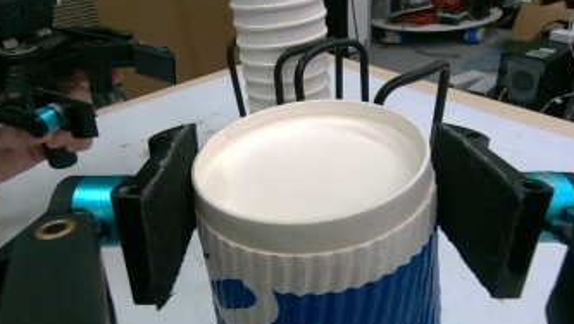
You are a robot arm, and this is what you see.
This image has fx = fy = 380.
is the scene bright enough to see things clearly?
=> yes, it's well lit
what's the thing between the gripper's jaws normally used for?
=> holding drinks
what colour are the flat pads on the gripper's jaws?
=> the gripper's pads are black.
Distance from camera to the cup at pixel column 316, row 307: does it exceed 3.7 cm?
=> Yes
